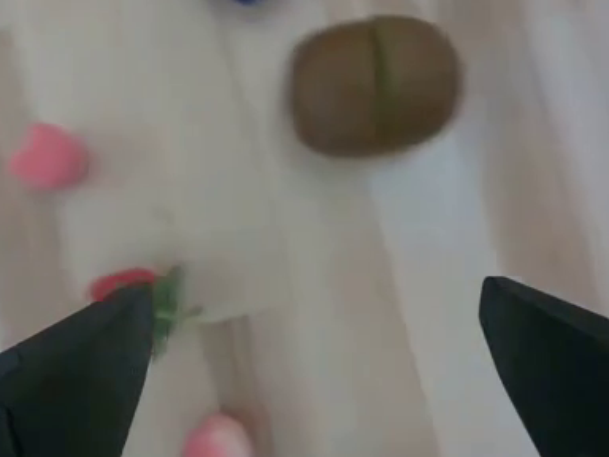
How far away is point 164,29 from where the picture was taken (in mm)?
223

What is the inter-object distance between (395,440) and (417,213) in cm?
9.8

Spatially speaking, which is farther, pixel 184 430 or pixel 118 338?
pixel 184 430

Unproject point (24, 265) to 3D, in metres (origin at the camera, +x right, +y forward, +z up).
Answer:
(-0.126, 0.225, -0.017)

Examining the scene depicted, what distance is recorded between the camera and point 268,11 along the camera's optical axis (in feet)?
0.731

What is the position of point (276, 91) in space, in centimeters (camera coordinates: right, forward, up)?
(-1.2, 22.4, 6.0)

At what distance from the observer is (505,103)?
224 mm

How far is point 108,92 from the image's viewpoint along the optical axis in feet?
0.732

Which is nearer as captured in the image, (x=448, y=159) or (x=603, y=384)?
(x=603, y=384)

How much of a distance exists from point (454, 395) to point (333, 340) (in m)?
0.056

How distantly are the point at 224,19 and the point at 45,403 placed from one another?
19.6 centimetres

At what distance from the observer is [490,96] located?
22.4 centimetres

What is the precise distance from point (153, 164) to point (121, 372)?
151 millimetres

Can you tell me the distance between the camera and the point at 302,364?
0.742ft

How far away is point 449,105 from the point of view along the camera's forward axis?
0.618 ft

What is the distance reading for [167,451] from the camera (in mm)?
227

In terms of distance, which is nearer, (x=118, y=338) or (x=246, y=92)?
(x=118, y=338)

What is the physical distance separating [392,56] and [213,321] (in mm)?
131

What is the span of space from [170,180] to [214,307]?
5.9 cm

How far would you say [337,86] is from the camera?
18.1 centimetres

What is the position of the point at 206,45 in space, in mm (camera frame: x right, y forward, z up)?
(-43, 223, 81)
